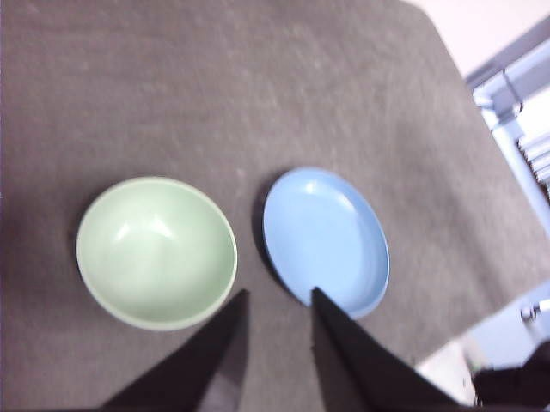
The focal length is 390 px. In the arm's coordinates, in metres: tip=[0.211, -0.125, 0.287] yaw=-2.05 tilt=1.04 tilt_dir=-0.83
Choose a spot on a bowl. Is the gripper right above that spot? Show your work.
Bowl: pixel (156, 252)
Spot straight below the gripper: (114, 401)
Gap right in the picture ≈ 0.008 m
Gap up in the picture ≈ 0.128 m
Picture right, in the arm's axes = (cos(yaw), sin(yaw)) = (cos(-2.05), sin(-2.05)) = (-0.461, -0.887)
Picture up, in the arm's axes = (-sin(yaw), cos(yaw)) = (0.887, -0.461)
Move = gap right × picture right + gap up × picture up = 0.008 × (-0.461, -0.887) + 0.128 × (0.887, -0.461) = (0.110, -0.066) m
New position = tip + move = (0.211, -0.125) + (0.110, -0.066) = (0.321, -0.191) m
Distance to move = √(0.110² + (-0.066)²) = 0.128 m
Lined up (within 0.02 m)? 0.128 ≥ 0.02, so no
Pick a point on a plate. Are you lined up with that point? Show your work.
Plate: pixel (325, 240)
Spot straight below the gripper: (114, 401)
Gap right in the picture ≈ 0.218 m
Gap up in the picture ≈ 0.201 m
Picture right, in the arm's axes = (cos(yaw), sin(yaw)) = (cos(-2.05), sin(-2.05)) = (-0.461, -0.887)
Picture up, in the arm's axes = (-sin(yaw), cos(yaw)) = (0.887, -0.461)
Move = gap right × picture right + gap up × picture up = 0.218 × (-0.461, -0.887) + 0.201 × (0.887, -0.461) = (0.078, -0.286) m
New position = tip + move = (0.211, -0.125) + (0.078, -0.286) = (0.289, -0.411) m
Distance to move = √(0.078² + (-0.286)²) = 0.296 m
Lined up (within 0.02 m)? 0.296 ≥ 0.02, so no
